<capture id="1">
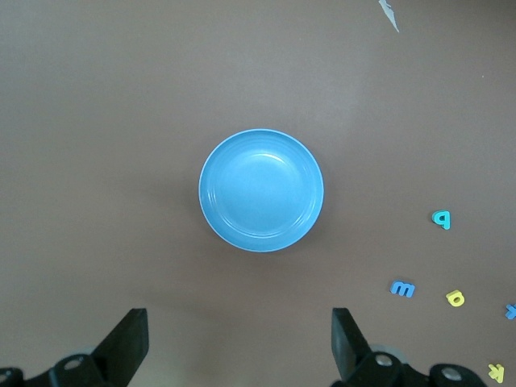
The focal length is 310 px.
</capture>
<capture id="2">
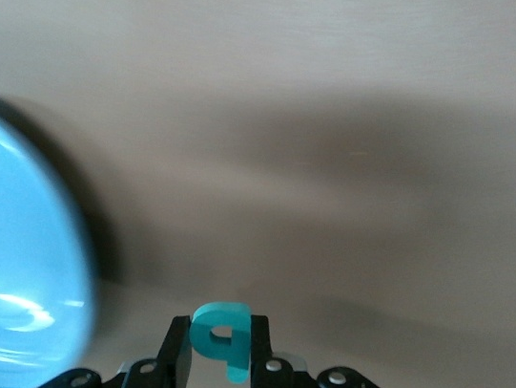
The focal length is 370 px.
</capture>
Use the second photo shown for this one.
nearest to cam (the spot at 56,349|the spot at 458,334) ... The spot at 458,334.
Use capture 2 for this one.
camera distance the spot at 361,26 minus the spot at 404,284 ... -28 millimeters.
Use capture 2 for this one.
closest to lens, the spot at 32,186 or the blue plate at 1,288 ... The spot at 32,186.
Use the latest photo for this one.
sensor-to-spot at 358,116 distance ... 156 millimeters.
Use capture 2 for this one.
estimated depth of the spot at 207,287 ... 199 millimeters.
